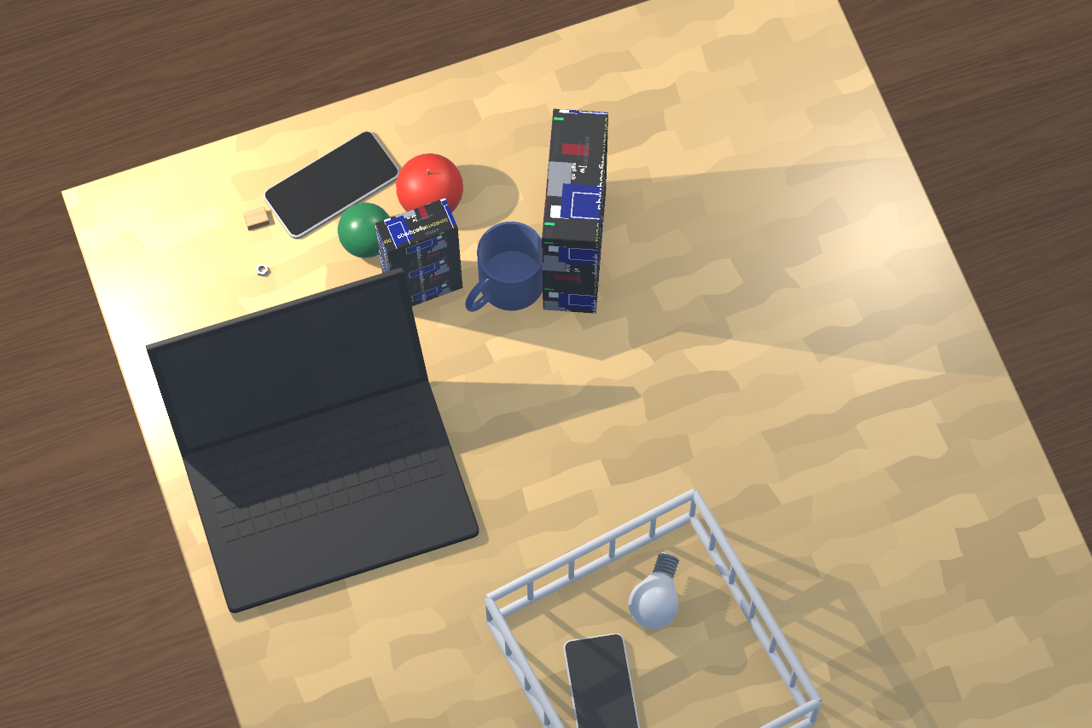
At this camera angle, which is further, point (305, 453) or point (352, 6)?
point (352, 6)

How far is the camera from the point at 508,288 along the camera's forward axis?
341.9 cm

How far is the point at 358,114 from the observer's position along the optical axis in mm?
3580

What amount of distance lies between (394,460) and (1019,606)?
0.741 meters

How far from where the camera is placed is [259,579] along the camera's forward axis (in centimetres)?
334.5

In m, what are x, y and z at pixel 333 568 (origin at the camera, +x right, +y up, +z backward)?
(-0.245, -0.235, -3.350)

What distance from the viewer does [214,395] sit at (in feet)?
10.984

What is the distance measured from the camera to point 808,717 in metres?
3.281

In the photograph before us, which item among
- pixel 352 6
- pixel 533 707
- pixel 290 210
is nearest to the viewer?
pixel 533 707

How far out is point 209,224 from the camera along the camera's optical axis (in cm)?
352.5

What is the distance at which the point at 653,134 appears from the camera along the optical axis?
356.8 cm

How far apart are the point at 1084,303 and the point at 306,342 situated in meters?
1.486

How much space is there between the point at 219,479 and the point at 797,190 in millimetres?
783

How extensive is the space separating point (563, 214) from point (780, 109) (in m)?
0.415

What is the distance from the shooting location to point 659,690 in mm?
3306

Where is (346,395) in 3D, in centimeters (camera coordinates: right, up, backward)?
(-23.4, -3.7, -341.1)

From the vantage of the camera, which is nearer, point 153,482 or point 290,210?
point 290,210
